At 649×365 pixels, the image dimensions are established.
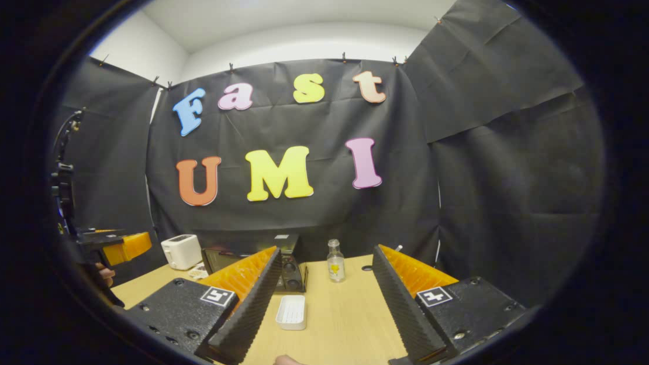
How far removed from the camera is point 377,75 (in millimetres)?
1034

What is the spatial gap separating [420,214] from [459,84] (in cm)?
82.9

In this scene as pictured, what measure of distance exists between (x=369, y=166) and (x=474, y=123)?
2.016 ft

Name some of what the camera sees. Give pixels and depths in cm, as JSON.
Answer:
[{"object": "small white rectangular tray", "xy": [292, 312], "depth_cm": 41.4}, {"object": "oven", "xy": [292, 272], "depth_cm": 52.5}]

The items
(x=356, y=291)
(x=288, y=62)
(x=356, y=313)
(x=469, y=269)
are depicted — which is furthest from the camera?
(x=288, y=62)

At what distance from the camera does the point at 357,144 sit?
39.40 inches

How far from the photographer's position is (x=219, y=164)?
939 mm

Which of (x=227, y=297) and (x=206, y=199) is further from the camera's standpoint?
(x=206, y=199)

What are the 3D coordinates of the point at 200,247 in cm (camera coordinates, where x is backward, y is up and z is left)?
(-87.7, -44.3, 73.2)

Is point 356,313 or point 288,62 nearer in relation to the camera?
point 356,313

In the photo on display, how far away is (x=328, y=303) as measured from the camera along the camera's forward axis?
471 millimetres

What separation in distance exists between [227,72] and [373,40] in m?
1.396

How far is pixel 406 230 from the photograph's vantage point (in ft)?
3.164

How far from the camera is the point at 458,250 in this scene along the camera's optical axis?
754mm

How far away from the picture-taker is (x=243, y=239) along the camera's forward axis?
924mm

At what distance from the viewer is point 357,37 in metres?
1.283

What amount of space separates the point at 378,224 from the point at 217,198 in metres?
0.906

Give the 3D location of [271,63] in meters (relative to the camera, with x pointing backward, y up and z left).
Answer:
(-1.013, 0.929, 0.374)
